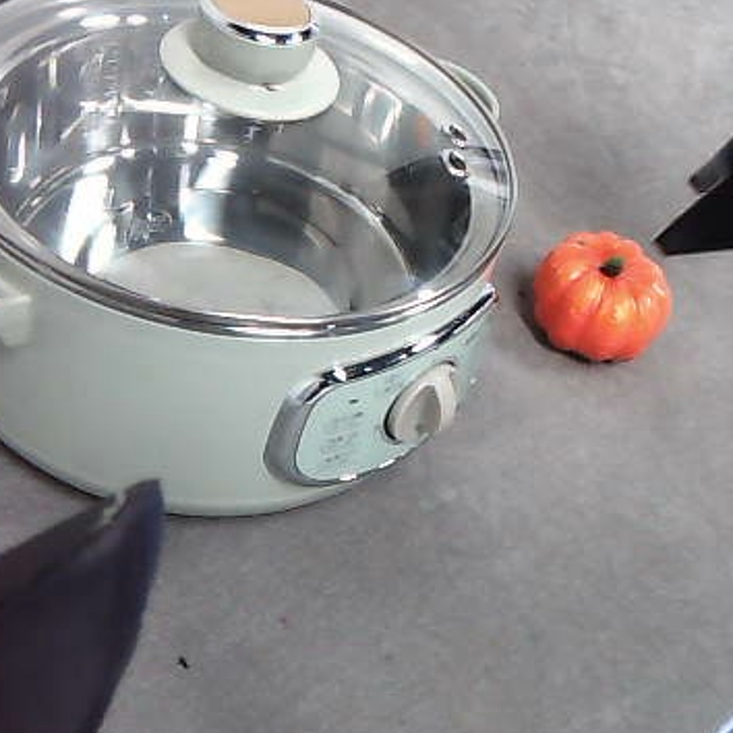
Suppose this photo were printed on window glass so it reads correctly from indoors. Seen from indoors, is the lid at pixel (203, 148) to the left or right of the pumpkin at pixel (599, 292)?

left

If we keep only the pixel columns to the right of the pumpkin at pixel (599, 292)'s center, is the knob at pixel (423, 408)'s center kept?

no

